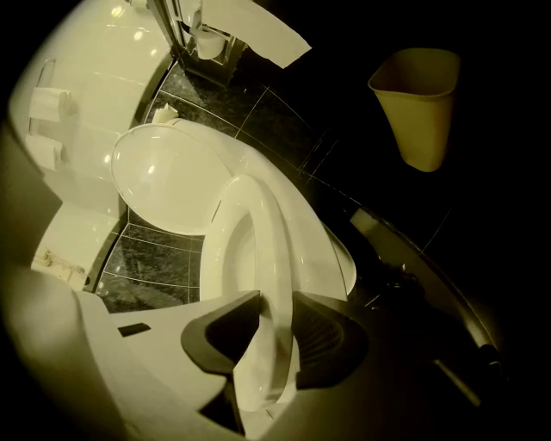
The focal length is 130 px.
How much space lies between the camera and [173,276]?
19.93 inches

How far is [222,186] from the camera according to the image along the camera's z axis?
0.369m

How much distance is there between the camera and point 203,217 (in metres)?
0.411

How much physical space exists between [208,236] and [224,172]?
0.209 metres

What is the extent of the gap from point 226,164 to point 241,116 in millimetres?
322

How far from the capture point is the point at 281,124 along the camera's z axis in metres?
0.538

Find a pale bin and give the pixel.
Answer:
(419, 99)

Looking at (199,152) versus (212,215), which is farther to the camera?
(212,215)

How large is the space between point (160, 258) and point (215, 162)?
570 millimetres

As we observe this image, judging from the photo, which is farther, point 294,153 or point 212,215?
point 294,153

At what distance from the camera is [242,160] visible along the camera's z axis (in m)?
0.372

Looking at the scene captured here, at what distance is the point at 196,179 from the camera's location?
348 millimetres

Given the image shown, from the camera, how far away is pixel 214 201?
387 mm

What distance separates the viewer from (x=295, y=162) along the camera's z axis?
68.6 centimetres

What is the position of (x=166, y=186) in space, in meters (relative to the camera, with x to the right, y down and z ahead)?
(-0.352, -0.125, 0.337)

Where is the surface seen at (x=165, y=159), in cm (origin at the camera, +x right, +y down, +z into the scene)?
(-32.9, -19.5, 29.5)

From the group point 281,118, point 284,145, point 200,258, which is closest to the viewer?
point 281,118

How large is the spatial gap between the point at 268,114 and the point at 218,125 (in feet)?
0.755
